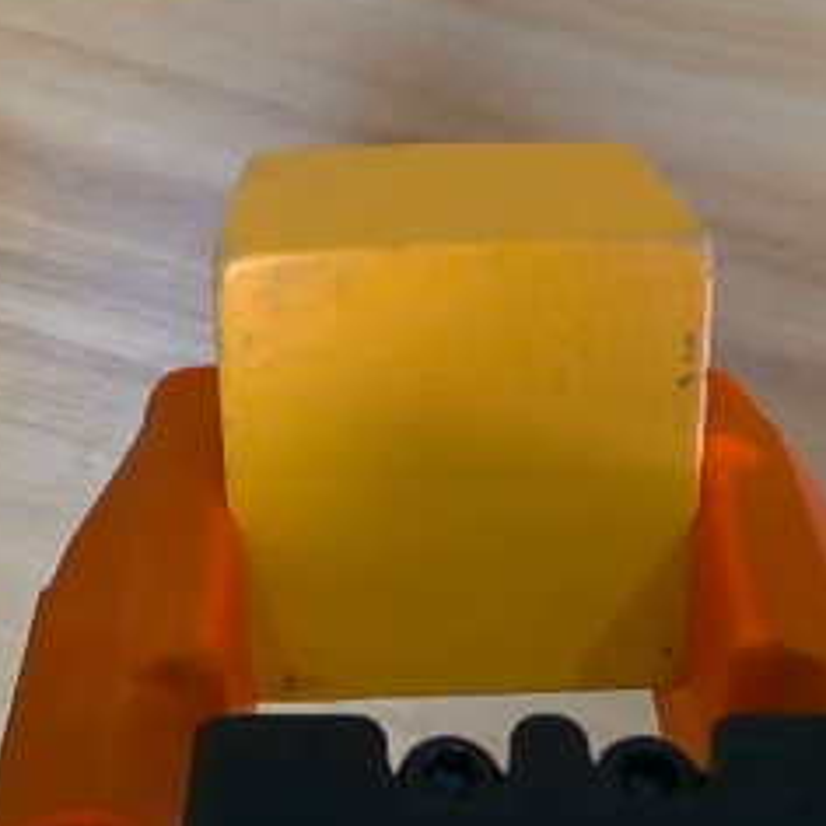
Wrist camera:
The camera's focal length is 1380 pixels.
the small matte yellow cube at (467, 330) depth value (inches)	4.2
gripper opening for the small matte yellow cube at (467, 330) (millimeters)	38
